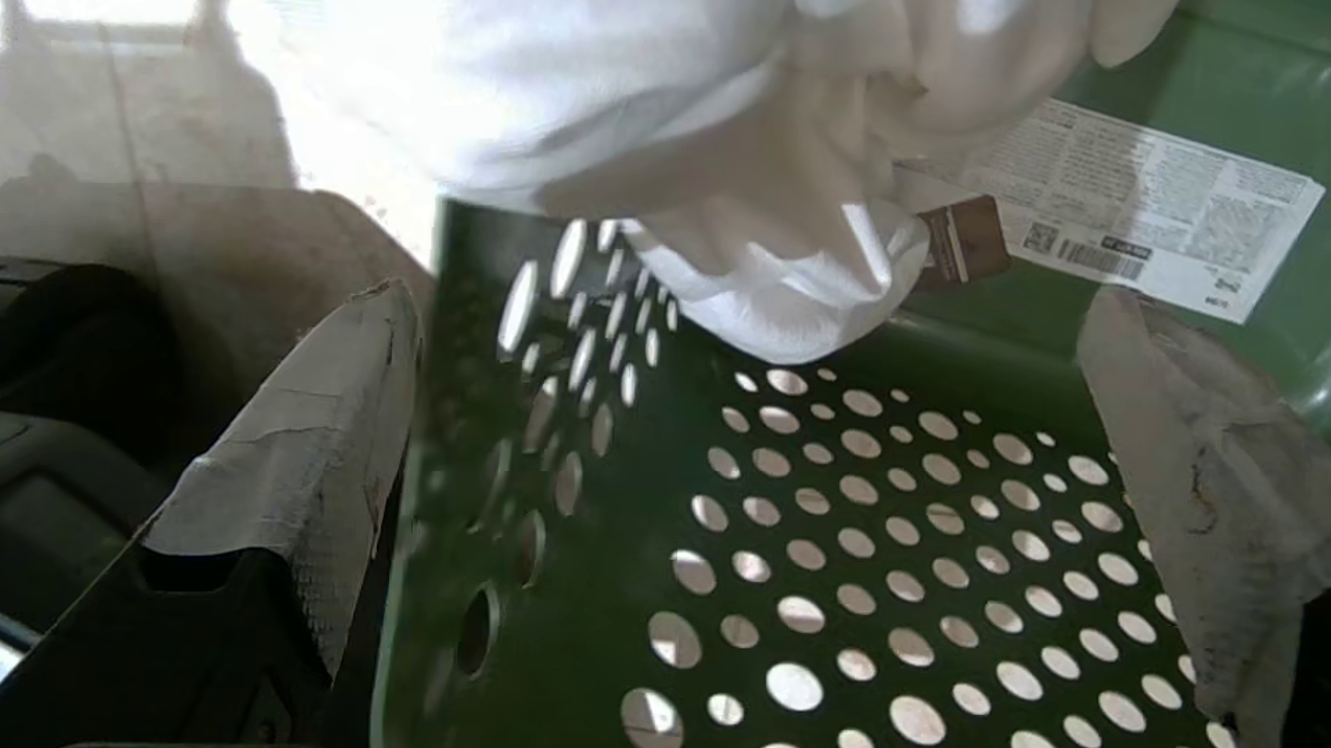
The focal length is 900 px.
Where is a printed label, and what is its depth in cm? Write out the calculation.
Location: (1148, 209)
Edges: (971, 159), (1286, 254)
Size in pixels = √((1286 − 971)² + (254 − 159)²) = 329 px
Real size ≈ 14.2 cm
Distance = focal length × real size ÷ size in pixels = 900 × 14.2 ÷ 329 = 38.8 cm
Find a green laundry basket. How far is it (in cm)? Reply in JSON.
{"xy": [899, 626], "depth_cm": 29.7}
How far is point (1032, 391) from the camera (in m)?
0.41
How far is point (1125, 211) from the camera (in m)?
0.39
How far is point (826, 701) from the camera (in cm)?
26.7
